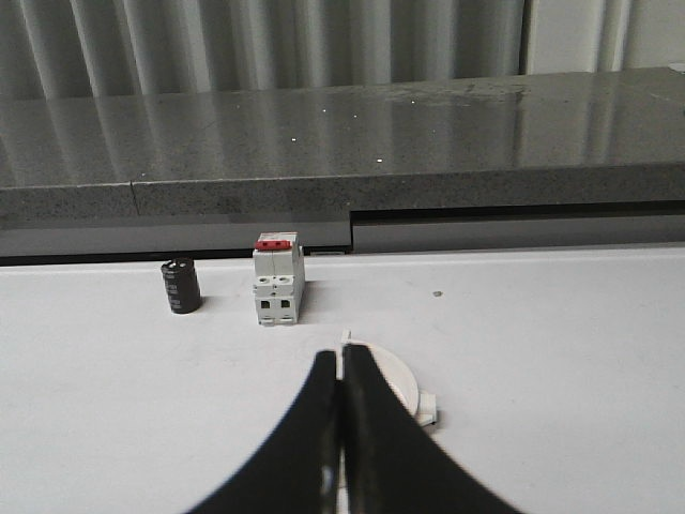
the spot at pixel [33, 93] vs the spot at pixel [306, 494] farther ... spot at pixel [33, 93]
proximity winner the spot at pixel [109, 16] vs the spot at pixel [610, 460] ... spot at pixel [610, 460]
the spot at pixel [471, 381] distance to camera (cm) ... 39.1
real distance the spot at pixel [109, 16] to the spot at pixel [33, 93] (cm) ... 26.6
